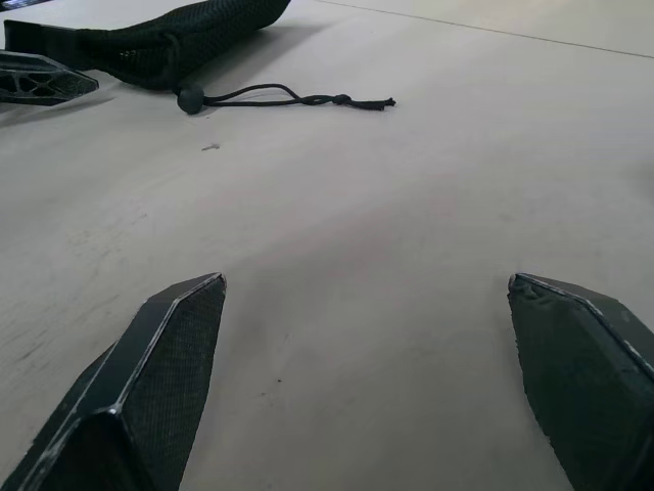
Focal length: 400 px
Q1. Which one is closer up, the spot at (458, 309) or the spot at (188, 124)?
A1. the spot at (458, 309)

Q2. 33 cm — is the spot at (133, 278) closer than that to the camera?
A2. yes

Q3. The spot at (458, 309) from the spot at (57, 107), distance? Measure in centimeters.
A3. roughly 28.2 cm

Q4. What's the depth of the spot at (433, 263) in this frame? Measure in centimeters.
A4. roughly 12.1 cm

Q5. How far does the spot at (300, 414) lie from the point of view of this shot? Measure in centimeters.
A5. roughly 9.3 cm

